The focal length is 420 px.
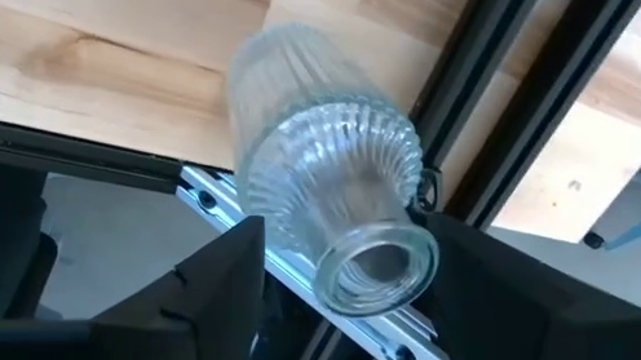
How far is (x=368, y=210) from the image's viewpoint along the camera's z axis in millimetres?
104

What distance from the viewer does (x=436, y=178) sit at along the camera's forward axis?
223 millimetres

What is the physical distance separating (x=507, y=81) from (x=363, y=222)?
0.546 ft

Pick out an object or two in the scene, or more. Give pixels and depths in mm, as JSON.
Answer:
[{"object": "black frame rail", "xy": [533, 81], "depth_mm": 224}]

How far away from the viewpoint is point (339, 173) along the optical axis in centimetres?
11.4

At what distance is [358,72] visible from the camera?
148mm

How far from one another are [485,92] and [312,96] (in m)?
0.14

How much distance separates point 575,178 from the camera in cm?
28.9

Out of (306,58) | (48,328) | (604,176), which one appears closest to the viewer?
(48,328)

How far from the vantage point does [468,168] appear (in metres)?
0.25

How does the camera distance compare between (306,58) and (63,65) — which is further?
(63,65)

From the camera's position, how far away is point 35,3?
0.16 metres

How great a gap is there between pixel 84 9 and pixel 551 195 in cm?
29.7

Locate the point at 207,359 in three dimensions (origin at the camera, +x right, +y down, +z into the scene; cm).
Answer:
(-1.7, 2.7, 6.4)

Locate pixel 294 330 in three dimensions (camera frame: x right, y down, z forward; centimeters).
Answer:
(-1.9, 10.7, 30.2)

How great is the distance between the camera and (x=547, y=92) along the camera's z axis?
0.22 meters

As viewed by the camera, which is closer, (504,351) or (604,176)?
(504,351)

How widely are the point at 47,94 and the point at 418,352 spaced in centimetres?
19.4
